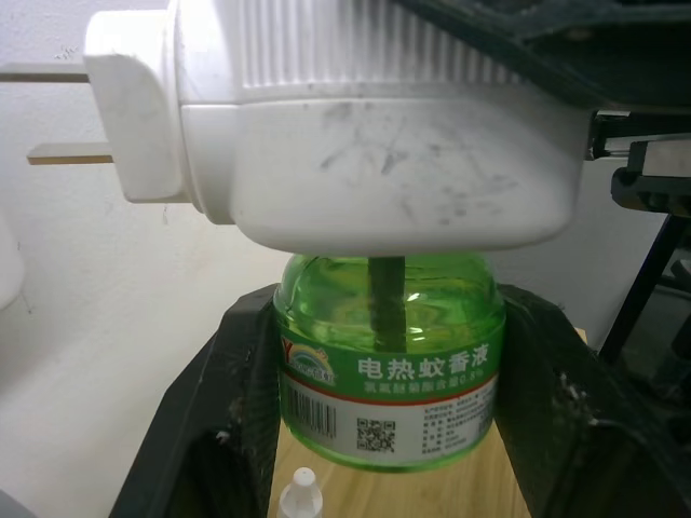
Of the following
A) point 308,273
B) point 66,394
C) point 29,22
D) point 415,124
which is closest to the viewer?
point 415,124

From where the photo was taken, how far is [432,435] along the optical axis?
6.9 cm

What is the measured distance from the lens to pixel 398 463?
0.070 meters

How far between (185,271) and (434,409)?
1.186 ft

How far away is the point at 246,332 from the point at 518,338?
0.046 metres

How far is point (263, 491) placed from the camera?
2.56 inches

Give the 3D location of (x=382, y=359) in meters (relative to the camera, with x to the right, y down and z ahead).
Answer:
(0.006, 0.015, 0.065)

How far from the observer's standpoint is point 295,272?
3.03 inches

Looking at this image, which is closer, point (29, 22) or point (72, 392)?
point (29, 22)

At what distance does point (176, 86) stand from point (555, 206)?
5.5 centimetres

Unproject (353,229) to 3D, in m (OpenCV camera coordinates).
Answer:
(0.001, -0.004, 0.056)

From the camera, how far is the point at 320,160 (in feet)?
0.179

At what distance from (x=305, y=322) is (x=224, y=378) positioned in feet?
0.051

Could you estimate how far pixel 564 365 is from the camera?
0.202 ft

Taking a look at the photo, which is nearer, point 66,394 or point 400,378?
point 400,378

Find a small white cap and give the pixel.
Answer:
(299, 488)

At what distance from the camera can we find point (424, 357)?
0.065 metres

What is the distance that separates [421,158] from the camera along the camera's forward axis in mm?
54
